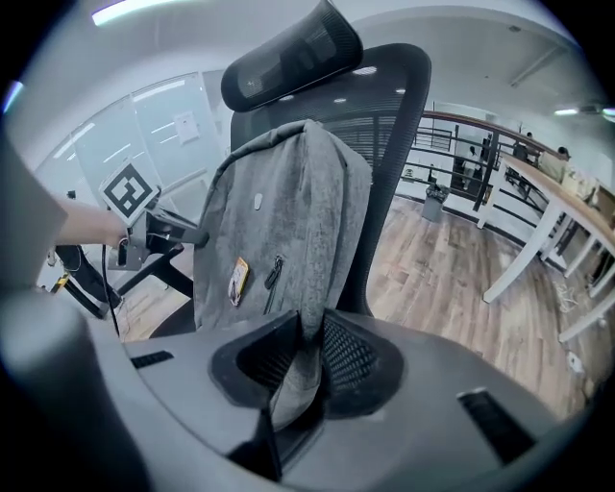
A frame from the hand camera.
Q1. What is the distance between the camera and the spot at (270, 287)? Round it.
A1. ~15 cm

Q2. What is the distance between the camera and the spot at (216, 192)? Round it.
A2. ~22 cm

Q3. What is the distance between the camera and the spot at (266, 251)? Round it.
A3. ~16 cm

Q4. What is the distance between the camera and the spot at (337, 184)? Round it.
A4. ~11 cm

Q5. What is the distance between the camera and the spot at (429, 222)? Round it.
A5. ~117 cm

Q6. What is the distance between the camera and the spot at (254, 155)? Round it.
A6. ~18 cm

